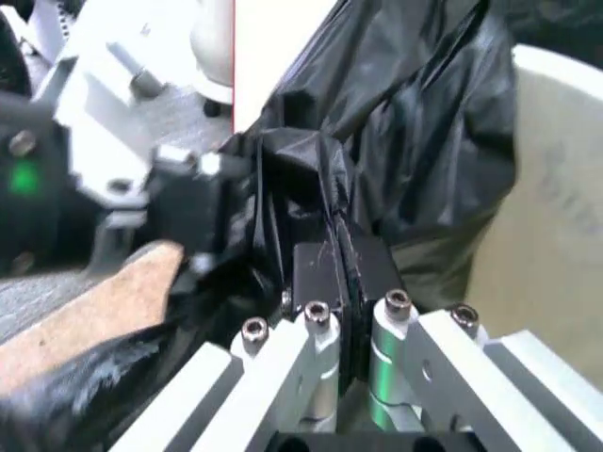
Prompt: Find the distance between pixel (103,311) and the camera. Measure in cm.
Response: 55.8

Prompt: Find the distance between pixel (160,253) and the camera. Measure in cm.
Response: 65.9

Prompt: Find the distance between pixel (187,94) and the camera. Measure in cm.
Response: 121.7

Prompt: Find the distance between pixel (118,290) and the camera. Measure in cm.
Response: 59.4

